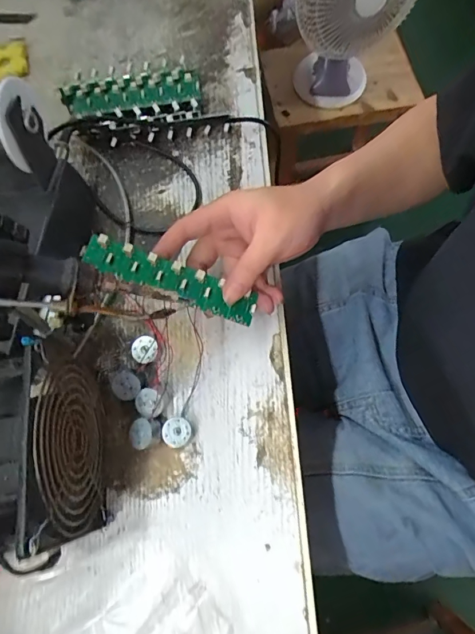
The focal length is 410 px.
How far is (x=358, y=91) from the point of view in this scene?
2.675 feet

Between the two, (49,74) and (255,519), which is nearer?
(255,519)

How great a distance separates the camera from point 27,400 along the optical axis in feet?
0.746

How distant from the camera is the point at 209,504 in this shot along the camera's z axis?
12.32 inches

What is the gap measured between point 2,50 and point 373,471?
61.5 cm

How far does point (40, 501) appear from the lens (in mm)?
223

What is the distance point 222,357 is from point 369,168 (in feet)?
0.701

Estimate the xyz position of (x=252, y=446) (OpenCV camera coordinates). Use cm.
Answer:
(1.2, 10.4, 32.5)

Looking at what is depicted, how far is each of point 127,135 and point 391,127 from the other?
0.878 feet

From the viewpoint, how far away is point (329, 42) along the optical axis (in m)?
0.670

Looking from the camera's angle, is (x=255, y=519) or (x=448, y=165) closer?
(x=255, y=519)

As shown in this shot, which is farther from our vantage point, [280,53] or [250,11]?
[280,53]

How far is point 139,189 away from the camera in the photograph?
41.2 centimetres

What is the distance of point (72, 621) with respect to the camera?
28.4 cm

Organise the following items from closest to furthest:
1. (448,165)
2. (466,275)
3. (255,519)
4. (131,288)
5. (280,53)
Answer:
(131,288), (255,519), (466,275), (448,165), (280,53)

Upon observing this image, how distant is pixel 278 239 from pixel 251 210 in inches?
1.23

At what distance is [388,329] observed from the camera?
0.449 m

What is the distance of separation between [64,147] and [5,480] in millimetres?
288

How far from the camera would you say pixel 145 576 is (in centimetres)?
29.8

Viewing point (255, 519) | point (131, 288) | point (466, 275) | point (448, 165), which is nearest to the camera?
point (131, 288)

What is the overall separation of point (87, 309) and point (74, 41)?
1.334ft

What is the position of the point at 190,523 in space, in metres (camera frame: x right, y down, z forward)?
(-0.036, 0.158, 0.309)

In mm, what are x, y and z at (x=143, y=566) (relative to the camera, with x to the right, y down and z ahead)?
(-69, 185, 300)
